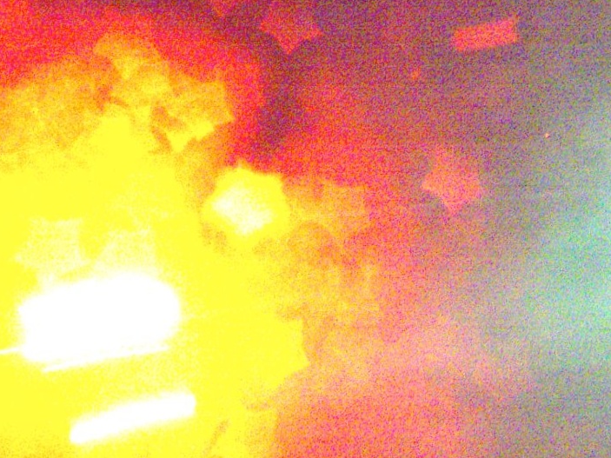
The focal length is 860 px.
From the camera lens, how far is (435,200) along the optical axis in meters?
13.4

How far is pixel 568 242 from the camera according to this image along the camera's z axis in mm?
9400

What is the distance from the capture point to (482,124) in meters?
31.8

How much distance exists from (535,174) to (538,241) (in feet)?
33.5

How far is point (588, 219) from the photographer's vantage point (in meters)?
11.4

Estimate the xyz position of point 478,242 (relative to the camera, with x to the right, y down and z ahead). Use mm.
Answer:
(1882, 142, 9424)

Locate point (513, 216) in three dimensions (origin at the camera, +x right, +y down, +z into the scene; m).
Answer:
(2.79, -0.16, 11.58)

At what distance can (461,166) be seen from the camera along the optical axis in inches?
941

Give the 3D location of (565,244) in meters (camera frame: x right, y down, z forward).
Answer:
(2.80, 0.15, 9.32)

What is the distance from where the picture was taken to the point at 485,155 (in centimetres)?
2839

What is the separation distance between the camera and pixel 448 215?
11754mm

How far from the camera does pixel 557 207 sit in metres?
12.5

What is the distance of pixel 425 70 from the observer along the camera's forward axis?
2.17 meters

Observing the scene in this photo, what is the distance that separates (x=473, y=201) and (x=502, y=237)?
3792mm

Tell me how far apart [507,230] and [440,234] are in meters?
0.92

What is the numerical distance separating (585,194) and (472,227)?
15.4 ft

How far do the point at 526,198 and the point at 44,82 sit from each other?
12.0 metres
